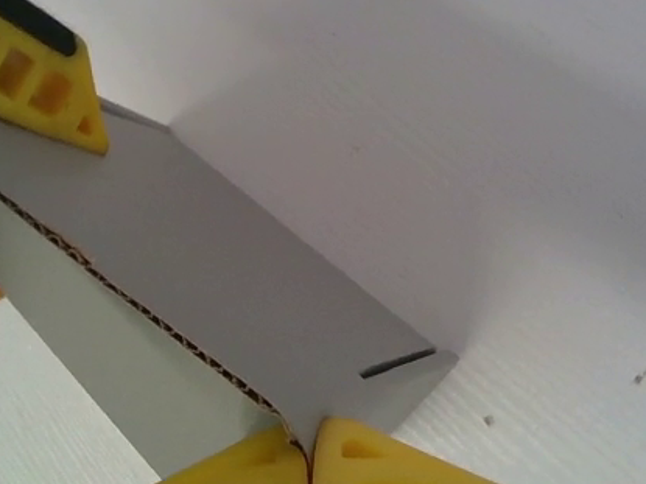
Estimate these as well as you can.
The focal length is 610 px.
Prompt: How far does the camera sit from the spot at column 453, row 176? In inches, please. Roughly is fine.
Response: about 8 inches

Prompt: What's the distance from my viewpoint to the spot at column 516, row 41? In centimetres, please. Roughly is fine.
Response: about 21 centimetres

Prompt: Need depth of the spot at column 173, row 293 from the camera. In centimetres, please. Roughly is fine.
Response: about 12 centimetres

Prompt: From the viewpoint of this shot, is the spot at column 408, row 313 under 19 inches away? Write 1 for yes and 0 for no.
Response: 1

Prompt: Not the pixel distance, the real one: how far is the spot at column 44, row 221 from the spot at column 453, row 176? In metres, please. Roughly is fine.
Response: about 0.14 metres

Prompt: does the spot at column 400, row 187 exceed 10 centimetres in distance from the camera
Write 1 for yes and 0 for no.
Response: 1

